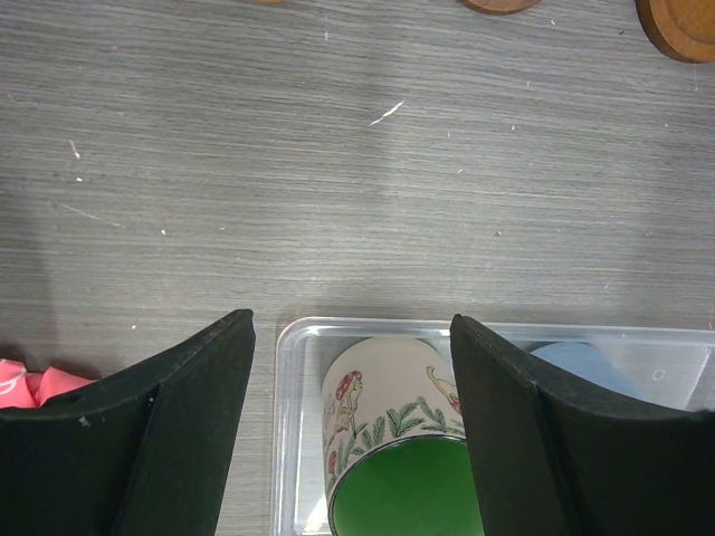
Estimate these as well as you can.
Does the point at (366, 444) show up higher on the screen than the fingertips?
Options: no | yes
no
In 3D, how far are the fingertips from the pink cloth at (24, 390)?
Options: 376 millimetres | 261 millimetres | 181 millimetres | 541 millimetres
261 millimetres
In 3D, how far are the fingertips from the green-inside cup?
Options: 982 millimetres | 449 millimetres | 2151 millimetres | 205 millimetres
205 millimetres
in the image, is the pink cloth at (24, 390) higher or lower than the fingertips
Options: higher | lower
lower
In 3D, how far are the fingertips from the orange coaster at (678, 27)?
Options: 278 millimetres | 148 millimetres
278 millimetres
